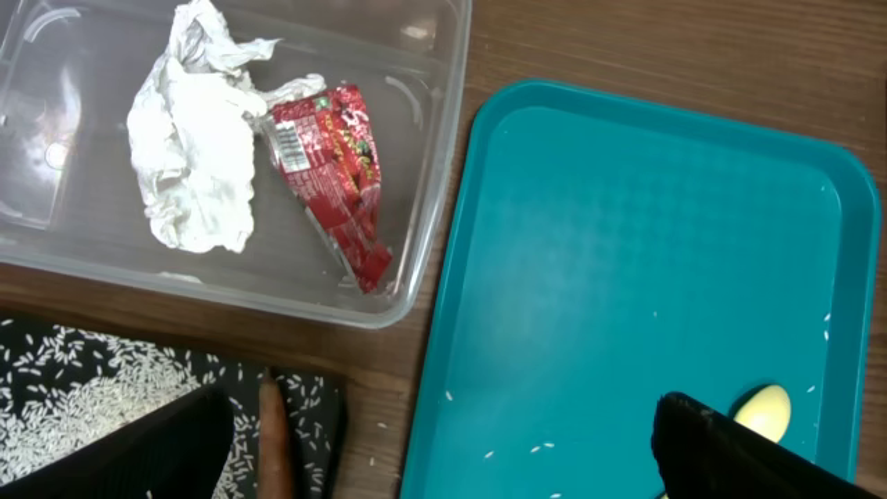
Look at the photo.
Query: After a 90 millimetres push forward along its pointing axis, is the end effector still shy of the yellow spoon seen at (765, 413)? Yes or no?
Result: Yes
Query: I need the offset from my fingertips to the red wrapper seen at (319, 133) along my own left/right, up/down and forward/back axes.
Result: Left 81 millimetres, up 11 millimetres and forward 225 millimetres
Query: What planar move lines the claw up with the yellow spoon seen at (765, 413), no forward motion?
Result: Right 223 millimetres and down 166 millimetres
